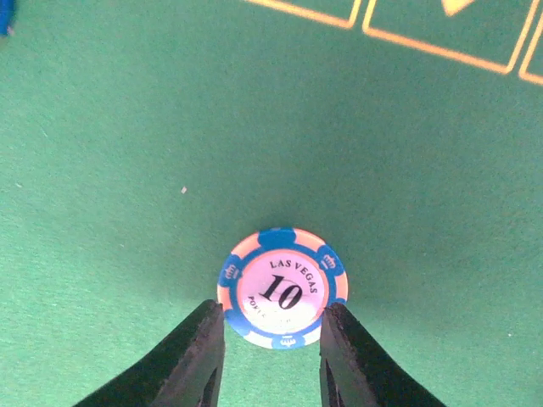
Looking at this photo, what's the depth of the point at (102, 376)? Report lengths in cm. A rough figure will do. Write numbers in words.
eleven centimetres

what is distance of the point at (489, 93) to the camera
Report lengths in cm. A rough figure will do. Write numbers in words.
nine centimetres

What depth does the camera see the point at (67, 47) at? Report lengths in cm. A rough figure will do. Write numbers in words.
nine centimetres

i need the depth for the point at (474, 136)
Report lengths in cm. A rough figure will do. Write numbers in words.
ten centimetres

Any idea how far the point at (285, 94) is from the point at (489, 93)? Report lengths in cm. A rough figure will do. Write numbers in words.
six centimetres

